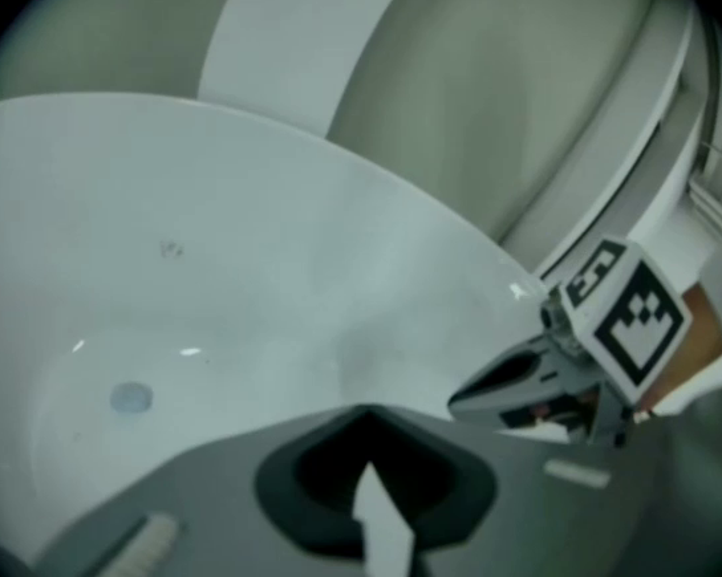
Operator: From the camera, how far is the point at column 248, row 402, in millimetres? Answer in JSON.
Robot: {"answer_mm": 367}
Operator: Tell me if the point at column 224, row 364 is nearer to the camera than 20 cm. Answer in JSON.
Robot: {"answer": false}
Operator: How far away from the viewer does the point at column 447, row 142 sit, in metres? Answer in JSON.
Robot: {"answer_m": 0.438}
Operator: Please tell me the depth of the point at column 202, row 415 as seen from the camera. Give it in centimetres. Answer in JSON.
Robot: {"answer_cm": 29.4}
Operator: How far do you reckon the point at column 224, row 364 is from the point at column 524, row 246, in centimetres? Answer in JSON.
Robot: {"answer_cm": 104.7}
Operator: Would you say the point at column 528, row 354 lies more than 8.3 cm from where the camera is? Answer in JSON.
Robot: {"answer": true}
